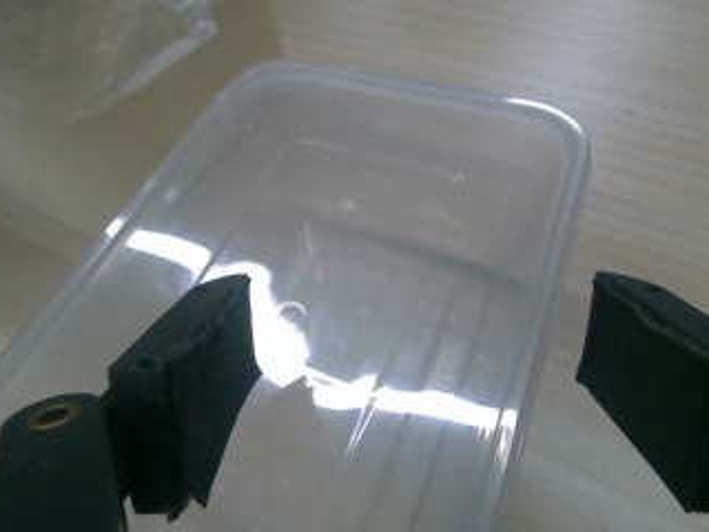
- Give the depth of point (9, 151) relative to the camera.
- 18.4 centimetres
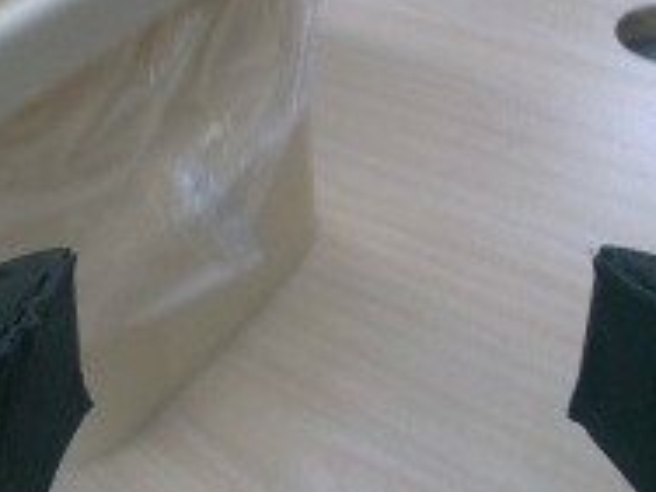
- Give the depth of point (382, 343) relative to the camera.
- 26.4 centimetres
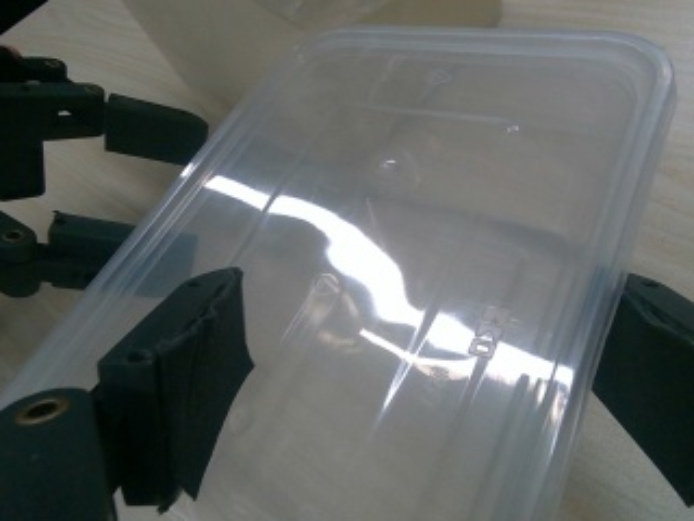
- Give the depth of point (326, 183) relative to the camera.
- 20.1 centimetres
